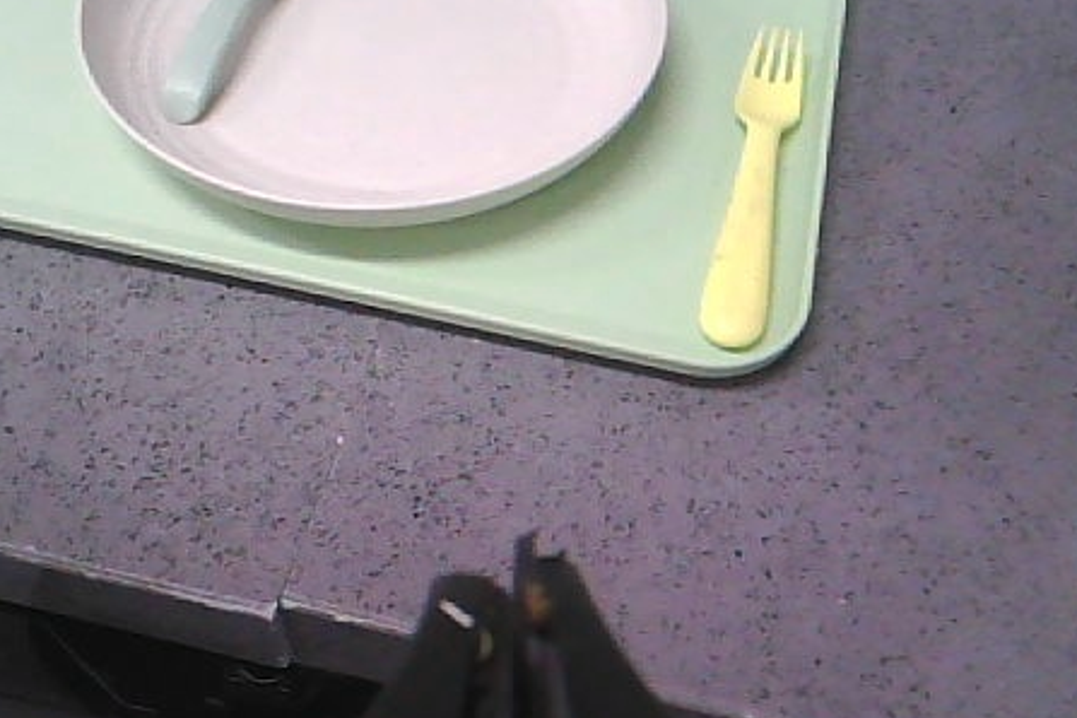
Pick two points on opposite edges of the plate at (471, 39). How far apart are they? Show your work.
Physical size ≈ 22.1 cm
Edge pixels: (80, 31), (666, 31)
Size in pixels = 666 - 80 = 586 px
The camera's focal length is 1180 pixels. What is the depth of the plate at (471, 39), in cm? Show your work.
Depth = focal length · physical size / size in pixels = 1180 · 22.1 / 586 = 44.5 cm
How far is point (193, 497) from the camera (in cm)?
36.2
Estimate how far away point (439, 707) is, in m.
0.086
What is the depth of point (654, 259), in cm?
42.0
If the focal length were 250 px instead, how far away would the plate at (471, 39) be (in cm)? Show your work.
Depth = focal length · physical size / size in pixels = 250 · 22.1 / 586 = 9.4 cm
